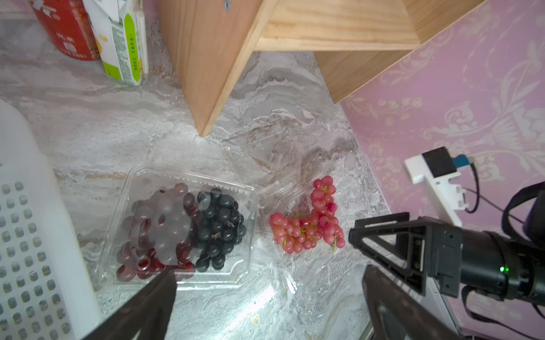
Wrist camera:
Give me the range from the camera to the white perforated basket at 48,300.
21.2 cm

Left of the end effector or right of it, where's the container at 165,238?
left

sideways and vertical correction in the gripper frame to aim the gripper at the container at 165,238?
left 12.2 cm / down 8.3 cm

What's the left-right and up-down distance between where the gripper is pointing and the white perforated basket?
left 24.6 cm / down 13.1 cm

